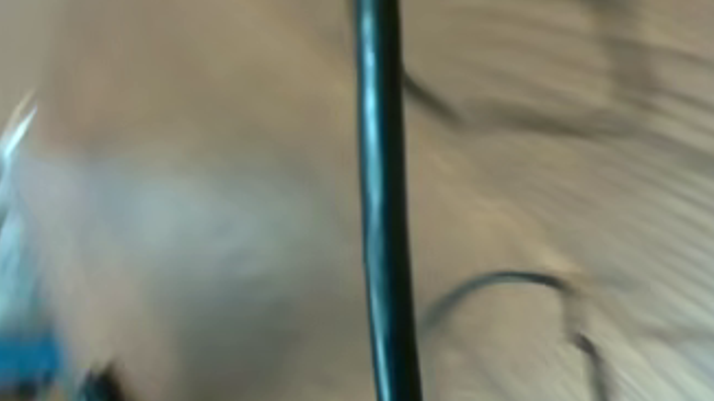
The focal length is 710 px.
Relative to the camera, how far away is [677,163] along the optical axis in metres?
0.313

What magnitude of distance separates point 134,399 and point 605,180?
0.473 metres

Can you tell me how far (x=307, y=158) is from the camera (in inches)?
20.11

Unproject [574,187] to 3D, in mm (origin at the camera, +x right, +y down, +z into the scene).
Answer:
(111, -7, 351)

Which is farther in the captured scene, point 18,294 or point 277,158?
point 18,294

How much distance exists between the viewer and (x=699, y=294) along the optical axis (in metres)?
0.298

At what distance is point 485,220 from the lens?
390 millimetres

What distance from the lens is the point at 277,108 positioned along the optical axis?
546 millimetres

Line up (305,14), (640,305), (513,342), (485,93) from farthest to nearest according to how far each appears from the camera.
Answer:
(305,14) > (485,93) > (513,342) > (640,305)

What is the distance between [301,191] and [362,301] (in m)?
0.101

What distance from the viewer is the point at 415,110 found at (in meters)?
0.441

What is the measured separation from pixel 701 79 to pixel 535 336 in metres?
0.149

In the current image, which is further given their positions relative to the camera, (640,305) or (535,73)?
(535,73)

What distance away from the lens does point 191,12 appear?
0.663 m

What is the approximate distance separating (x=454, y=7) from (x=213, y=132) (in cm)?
25.8

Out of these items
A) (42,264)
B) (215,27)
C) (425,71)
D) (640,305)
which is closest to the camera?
(640,305)

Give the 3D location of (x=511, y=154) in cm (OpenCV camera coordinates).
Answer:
(8.5, -2.5, 38.2)

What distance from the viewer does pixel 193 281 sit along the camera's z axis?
0.597 meters

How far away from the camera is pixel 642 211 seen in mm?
323

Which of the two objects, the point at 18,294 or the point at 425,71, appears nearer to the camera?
the point at 425,71

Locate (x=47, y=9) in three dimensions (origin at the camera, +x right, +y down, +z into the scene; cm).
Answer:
(-37.0, -23.0, 89.8)

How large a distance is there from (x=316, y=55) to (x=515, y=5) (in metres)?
0.173

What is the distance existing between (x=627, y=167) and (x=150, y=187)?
468mm
